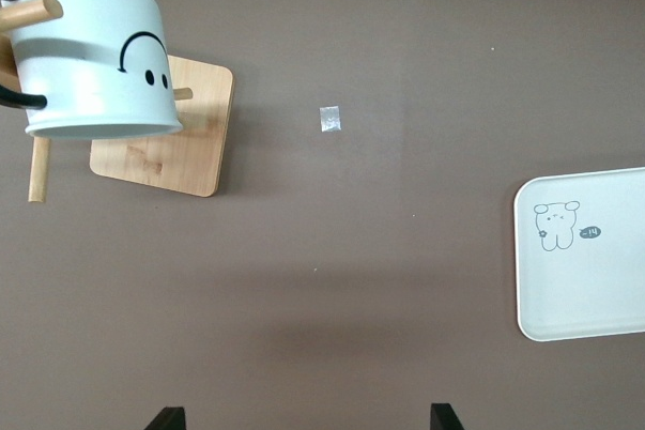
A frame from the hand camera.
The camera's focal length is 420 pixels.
To approach the white mug, should a gripper at the image's centre head right or left in the picture?
Left
Between saying the white mug is on the photo's right and saying it is on the photo's left, which is accurate, the second or the first?
The second
For a person standing where the camera is and facing the same way, which hand, right or left, is farther from the wooden peg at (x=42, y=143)?
Right
Suppose the gripper picks items starting from the bottom of the frame and working up. Which of the wooden peg or the white mug does it pick second?
The white mug
If a tool sits on the right side of the wooden peg in the camera's view and pushes it sideways, will the wooden peg move away from the gripper?
Yes
